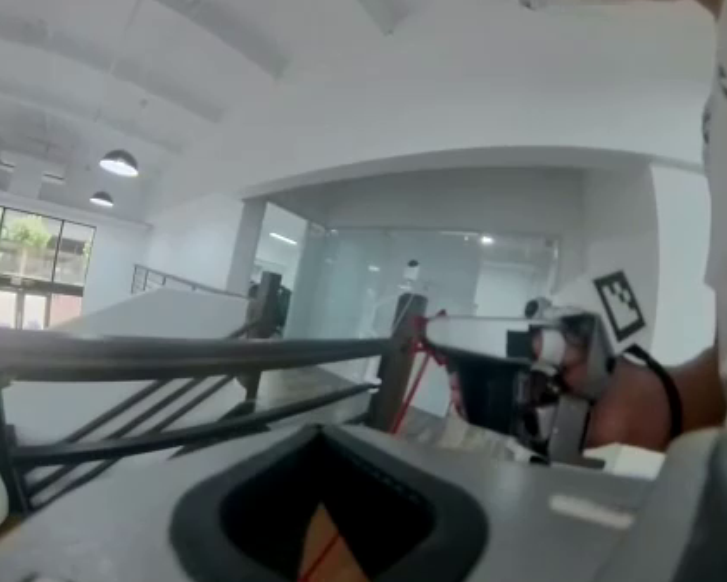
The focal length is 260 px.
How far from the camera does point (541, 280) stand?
3.150m

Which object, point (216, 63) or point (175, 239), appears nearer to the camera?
point (216, 63)

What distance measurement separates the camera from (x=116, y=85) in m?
2.157

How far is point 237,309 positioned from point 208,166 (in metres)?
2.697

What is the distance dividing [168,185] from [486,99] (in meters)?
5.897

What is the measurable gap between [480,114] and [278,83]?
2.642 metres

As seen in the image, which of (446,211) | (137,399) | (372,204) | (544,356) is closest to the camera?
(544,356)

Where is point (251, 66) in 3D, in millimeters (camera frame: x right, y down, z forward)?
(-1262, -2858, 2481)

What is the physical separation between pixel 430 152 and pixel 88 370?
1886 mm

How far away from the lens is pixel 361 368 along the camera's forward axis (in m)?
4.095

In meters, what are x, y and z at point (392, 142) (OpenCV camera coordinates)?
(0.235, -1.044, 1.734)

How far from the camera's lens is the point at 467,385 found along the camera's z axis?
20.7cm

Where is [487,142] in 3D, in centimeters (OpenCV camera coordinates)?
(75.4, -86.0, 140.0)

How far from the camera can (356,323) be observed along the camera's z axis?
13.878 ft

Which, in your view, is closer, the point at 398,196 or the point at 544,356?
the point at 544,356

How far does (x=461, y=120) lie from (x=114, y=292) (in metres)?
8.398

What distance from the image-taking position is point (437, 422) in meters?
3.039

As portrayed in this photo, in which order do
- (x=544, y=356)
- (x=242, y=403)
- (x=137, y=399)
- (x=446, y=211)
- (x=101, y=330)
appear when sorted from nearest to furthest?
(x=544, y=356)
(x=101, y=330)
(x=137, y=399)
(x=242, y=403)
(x=446, y=211)

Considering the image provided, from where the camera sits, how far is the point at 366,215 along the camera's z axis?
4220 mm

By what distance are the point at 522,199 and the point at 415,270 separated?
2608 millimetres

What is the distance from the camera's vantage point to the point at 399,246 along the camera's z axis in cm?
406.5

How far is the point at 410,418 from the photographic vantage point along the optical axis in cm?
296.3

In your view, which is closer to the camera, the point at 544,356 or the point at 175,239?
the point at 544,356
